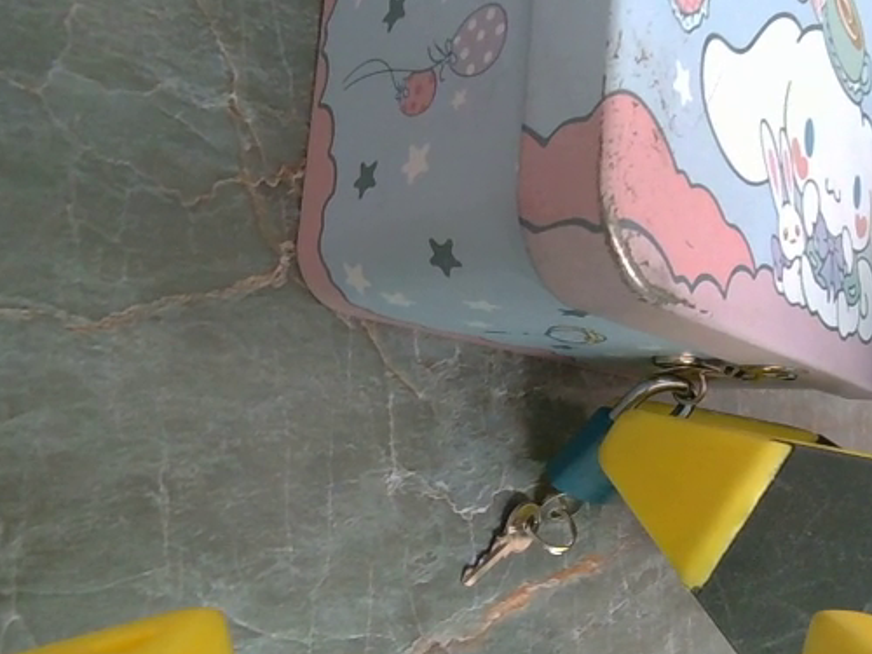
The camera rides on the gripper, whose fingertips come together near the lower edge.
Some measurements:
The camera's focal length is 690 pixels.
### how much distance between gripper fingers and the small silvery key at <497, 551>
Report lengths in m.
0.088 meters

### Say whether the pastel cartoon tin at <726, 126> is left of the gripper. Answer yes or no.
No

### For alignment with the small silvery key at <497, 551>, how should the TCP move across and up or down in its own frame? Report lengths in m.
Left 0.005 meters and down 0.046 meters

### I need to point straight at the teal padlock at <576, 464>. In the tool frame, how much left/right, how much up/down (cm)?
Right 1.6 centimeters and down 2.6 centimeters

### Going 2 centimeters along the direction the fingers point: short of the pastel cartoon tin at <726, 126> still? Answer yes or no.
Yes

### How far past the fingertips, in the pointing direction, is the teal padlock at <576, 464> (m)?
0.088 meters

